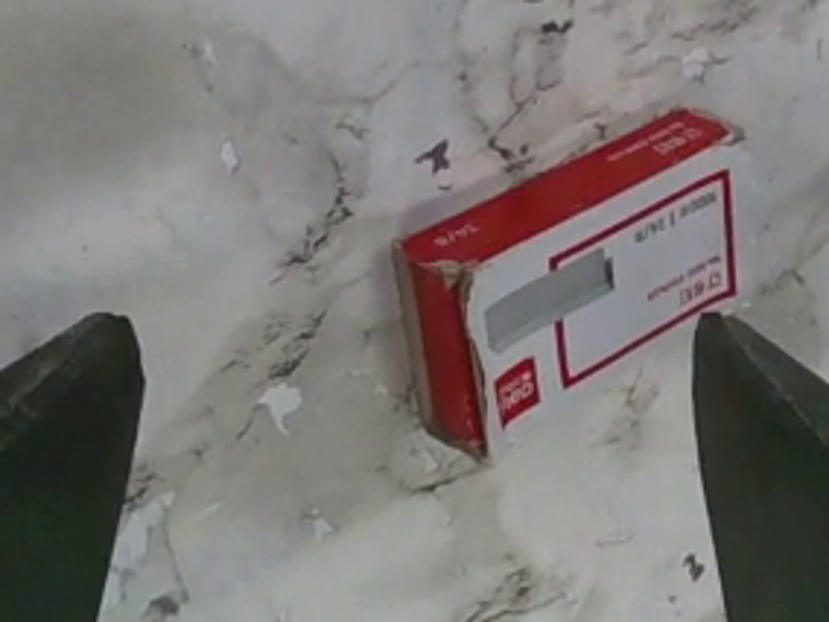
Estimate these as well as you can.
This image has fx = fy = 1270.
How wide should I open the fingers to get around the red-and-white box?
Approximately 3.7 cm.
What does the red-and-white box measure lengthwise?
I'd put the red-and-white box at 6.6 cm.
